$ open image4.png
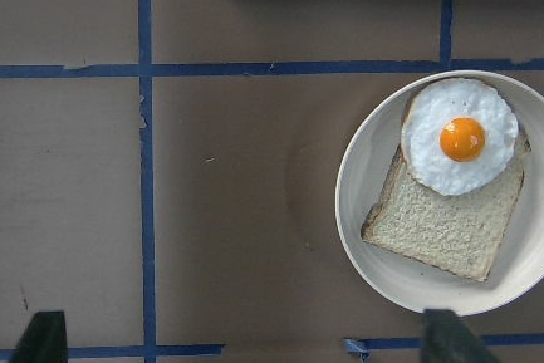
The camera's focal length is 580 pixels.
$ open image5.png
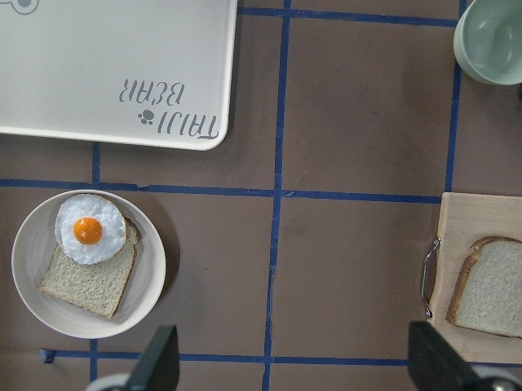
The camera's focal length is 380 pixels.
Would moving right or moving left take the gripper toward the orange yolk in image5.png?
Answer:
left
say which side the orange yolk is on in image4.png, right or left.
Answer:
right
